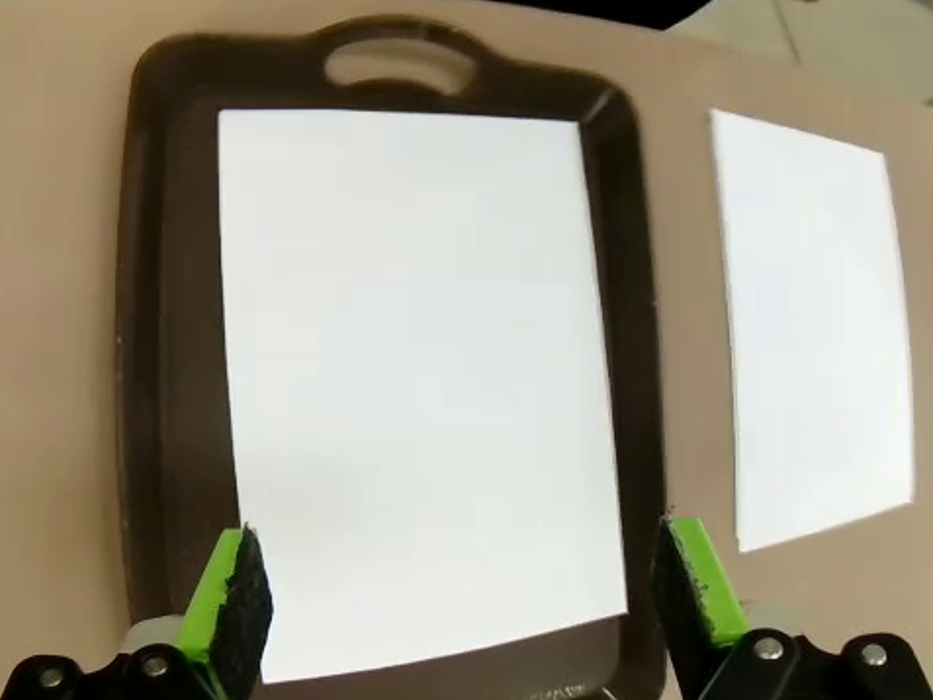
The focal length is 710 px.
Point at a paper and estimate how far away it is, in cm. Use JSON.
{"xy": [419, 382], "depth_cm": 36.7}
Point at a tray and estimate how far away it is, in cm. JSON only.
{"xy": [550, 691], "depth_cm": 37.1}
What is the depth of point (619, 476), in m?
0.397
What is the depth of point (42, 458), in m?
0.310
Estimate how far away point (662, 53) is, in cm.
45.5
